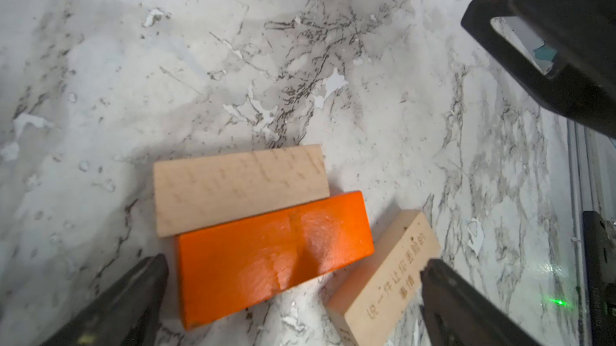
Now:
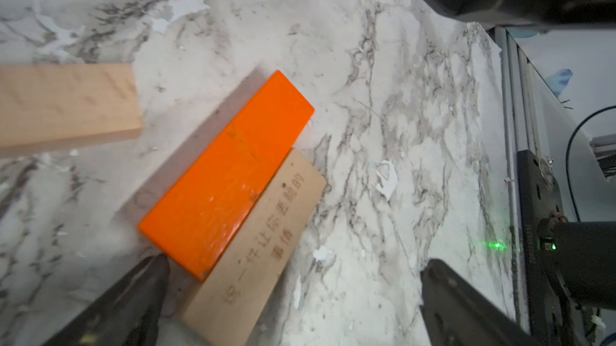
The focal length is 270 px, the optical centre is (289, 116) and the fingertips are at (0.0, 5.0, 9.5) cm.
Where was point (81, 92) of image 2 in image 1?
[296, 169]
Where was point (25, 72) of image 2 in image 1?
[268, 155]
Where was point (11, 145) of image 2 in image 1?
[266, 211]
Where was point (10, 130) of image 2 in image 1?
[265, 200]
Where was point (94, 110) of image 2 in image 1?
[304, 183]
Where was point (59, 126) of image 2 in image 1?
[288, 196]
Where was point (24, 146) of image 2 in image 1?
[270, 211]
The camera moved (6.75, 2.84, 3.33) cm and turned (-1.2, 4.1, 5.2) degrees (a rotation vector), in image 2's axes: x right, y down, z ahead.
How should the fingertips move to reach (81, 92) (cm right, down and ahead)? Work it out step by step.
Same point in image 1: (296, 169)
Lens distortion: small
With the camera's turn undone = (296, 169) rotated by (1.2, -4.1, -5.2) degrees = (281, 163)
Parallax in x = 281 - 81 = 200 px
Pixels from centre = 281 - 289 = -8 px
Depth = (focal length * move right - pixels from centre * move ahead) / parallax = (270 * 6.75 - (-8) * 3.33) / 200 = (1822.5 - (-26.64)) / 200 = 1849.14 / 200 = 9.2 cm
Right of the camera = (x - centre x) * depth / focal length = (81 - 289) * 9.2 / 270 = -7.1 cm
Down from the camera = (y - centre y) * depth / focal length = (92 - 116) * 9.2 / 270 = -0.8 cm
From the fingertips = (right, down, depth) - fingertips = (-7.1, -0.8, 9.2) - (0.0, 5.0, 9.5) = (-7.1, -5.8, -0.3) cm
Would closing now pinch that exact spot? no
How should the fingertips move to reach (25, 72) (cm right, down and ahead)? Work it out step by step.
Same point in image 1: (268, 155)
Lens distortion: small
With the camera's turn undone = (268, 155) rotated by (1.2, -4.1, -5.2) degrees = (252, 152)
Parallax in x = 252 - 25 = 227 px
Pixels from centre = 252 - 289 = -37 px
Depth = (focal length * move right - pixels from centre * move ahead) / parallax = (270 * 6.75 - (-37) * 3.33) / 227 = (1822.5 - (-123.21)) / 227 = 1945.71 / 227 = 8.6 cm
Right of the camera = (x - centre x) * depth / focal length = (25 - 289) * 8.6 / 270 = -8.4 cm
Down from the camera = (y - centre y) * depth / focal length = (72 - 116) * 8.6 / 270 = -1.4 cm
From the fingertips = (right, down, depth) - fingertips = (-8.4, -1.4, 8.6) - (0.0, 5.0, 9.5) = (-8.4, -6.4, -0.9) cm
Would closing now pinch that exact spot? no
